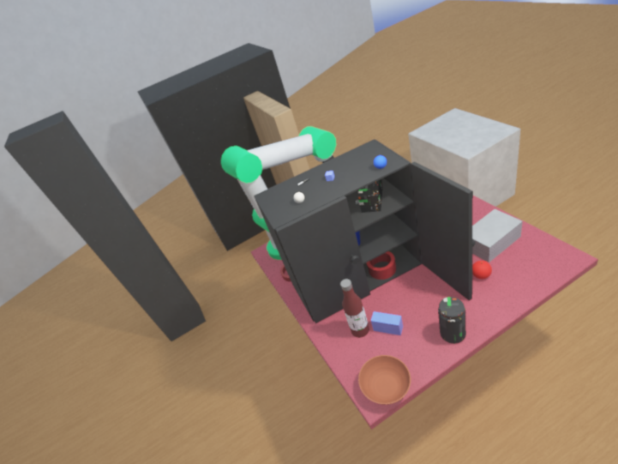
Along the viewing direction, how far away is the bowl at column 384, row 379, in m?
~1.11 m

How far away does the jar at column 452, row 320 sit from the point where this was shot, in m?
~1.07 m

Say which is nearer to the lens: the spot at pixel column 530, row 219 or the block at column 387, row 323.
the block at column 387, row 323

